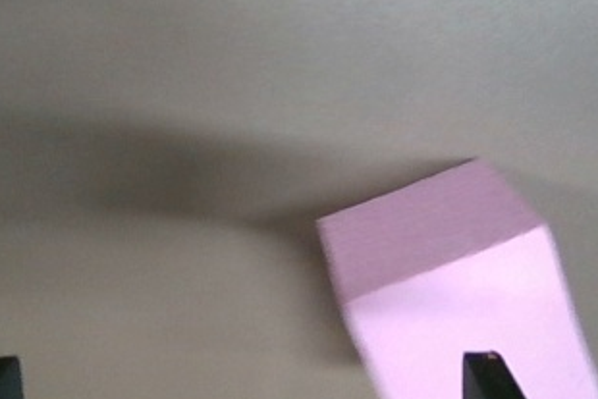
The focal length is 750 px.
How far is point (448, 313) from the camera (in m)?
0.202
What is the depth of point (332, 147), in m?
0.251
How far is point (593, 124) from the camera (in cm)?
25.5
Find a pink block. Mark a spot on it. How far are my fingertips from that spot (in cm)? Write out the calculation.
Where the fingertips would meet: pixel (244, 363), depth ≈ 16.4 cm
Pink block: pixel (446, 270), depth ≈ 20.0 cm
Forward = object depth - fingertip depth = 20.0 - 16.4 = 3.6 cm
Right of the fingertips ≈ 5.2 cm
Down from the fingertips ≈ -1.2 cm
Distance = sqrt(forward^2 + right^2 + down^2) = sqrt(3.6^2 + 5.2^2 + (-1.2)^2) = 6.4 cm
